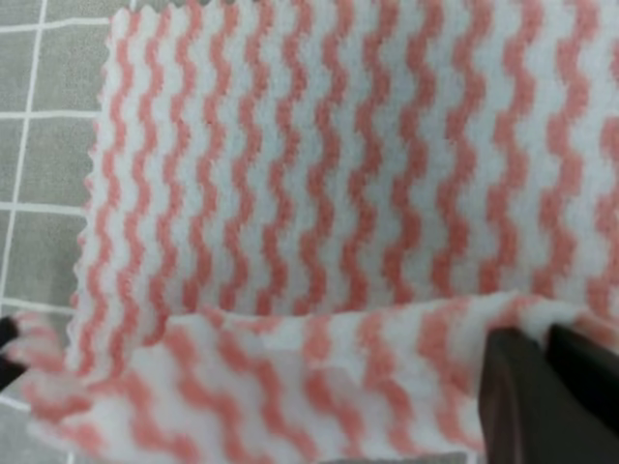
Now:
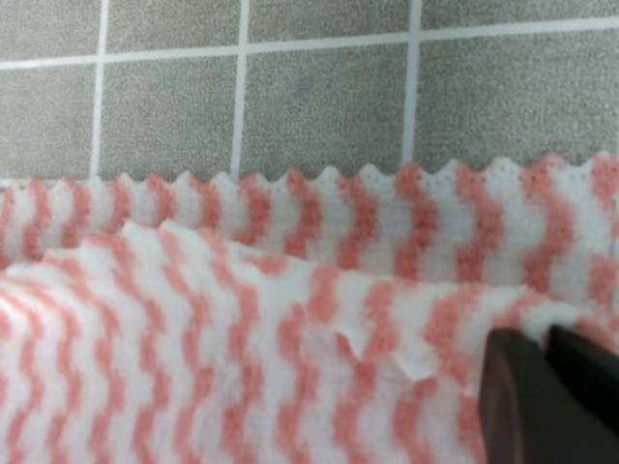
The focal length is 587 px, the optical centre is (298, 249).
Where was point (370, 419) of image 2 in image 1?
[476, 177]
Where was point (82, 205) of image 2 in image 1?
[229, 23]
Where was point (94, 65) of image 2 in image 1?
out of view
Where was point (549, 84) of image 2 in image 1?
out of view
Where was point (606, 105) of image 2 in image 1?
out of view
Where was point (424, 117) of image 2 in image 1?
out of view
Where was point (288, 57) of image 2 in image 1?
out of view
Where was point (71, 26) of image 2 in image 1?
out of view
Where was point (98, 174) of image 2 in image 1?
[243, 0]
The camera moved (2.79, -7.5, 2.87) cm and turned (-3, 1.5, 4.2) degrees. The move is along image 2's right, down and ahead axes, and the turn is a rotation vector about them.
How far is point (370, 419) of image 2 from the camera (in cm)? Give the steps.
In image 1: (476, 177)
Lens distortion: small
Corrected for the turn = (476, 177) rotated by (3, -1.5, -4.2) degrees = (454, 134)
Parallax in y = 134 - 419 = -285 px
Pixels from centre = 134 - 249 = -115 px
Depth = (focal length · move down - pixels from centre · move ahead) / parallax = (587 · (-7.5) - (-115) · 2.87) / (-285) = (-4402.5 - (-330.05)) / (-285) = -4072.45 / (-285) = 14.3 cm
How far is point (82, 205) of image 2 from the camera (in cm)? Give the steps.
In image 1: (229, 23)
Lens distortion: small
Corrected for the turn = (229, 23) rotated by (3, -1.5, -4.2) degrees = (194, -8)
Parallax in y = -8 - 205 = -213 px
Pixels from centre = -8 - 249 = -257 px
Depth = (focal length · move down - pixels from centre · move ahead) / parallax = (587 · (-7.5) - (-257) · 2.87) / (-213) = (-4402.5 - (-737.59)) / (-213) = -3664.91 / (-213) = 17.2 cm
